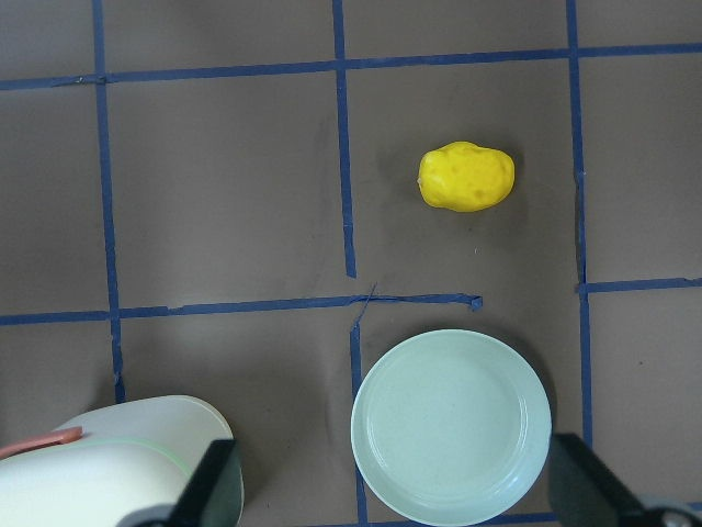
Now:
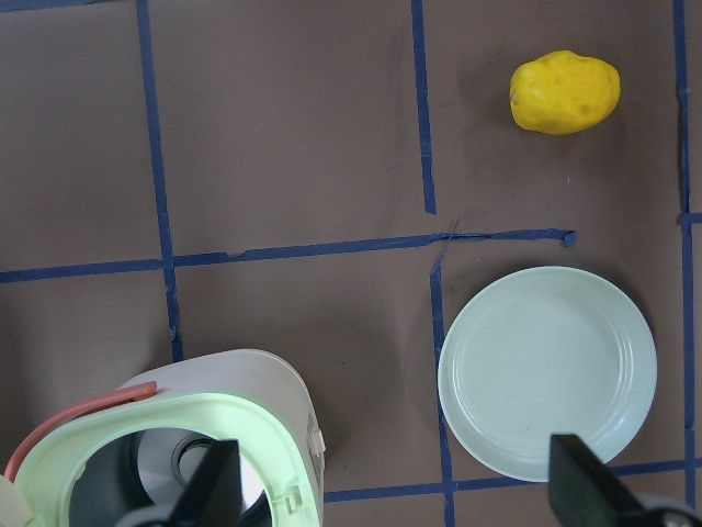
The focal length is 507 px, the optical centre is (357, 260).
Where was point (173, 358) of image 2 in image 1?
[115, 400]
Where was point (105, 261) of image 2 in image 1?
[59, 311]
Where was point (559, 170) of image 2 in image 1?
[467, 242]
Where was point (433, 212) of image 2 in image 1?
[354, 276]
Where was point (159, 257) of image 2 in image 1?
[107, 309]
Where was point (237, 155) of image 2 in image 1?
[179, 220]
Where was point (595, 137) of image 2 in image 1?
[499, 214]
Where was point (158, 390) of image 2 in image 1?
[84, 434]
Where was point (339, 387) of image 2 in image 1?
[265, 431]
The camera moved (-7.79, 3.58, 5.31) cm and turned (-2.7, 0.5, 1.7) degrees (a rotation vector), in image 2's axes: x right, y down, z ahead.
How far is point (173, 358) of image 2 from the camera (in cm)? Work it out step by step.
In image 1: (115, 400)
Lens distortion: small
Without the rotation = (115, 400) rotated by (2.7, -0.5, -1.7) degrees = (116, 382)
Parallax in x = 116 - 173 = -57 px
Pixels from centre = 116 - 357 = -241 px
Depth = (focal length · move right - pixels from centre · move ahead) / parallax = (507 · (-7.79) - (-241) · 5.31) / (-57) = (-3949.53 - (-1279.71)) / (-57) = -2669.82 / (-57) = 46.8 cm
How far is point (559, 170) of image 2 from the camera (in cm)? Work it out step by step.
In image 1: (467, 242)
Lens distortion: small
Without the rotation = (467, 242) rotated by (2.7, -0.5, -1.7) degrees = (462, 215)
Parallax in x = 462 - 559 = -97 px
Pixels from centre = 462 - 357 = 105 px
Depth = (focal length · move right - pixels from centre · move ahead) / parallax = (507 · (-7.79) - 105 · 5.31) / (-97) = (-3949.53 - 557.55) / (-97) = -4507.08 / (-97) = 46.5 cm
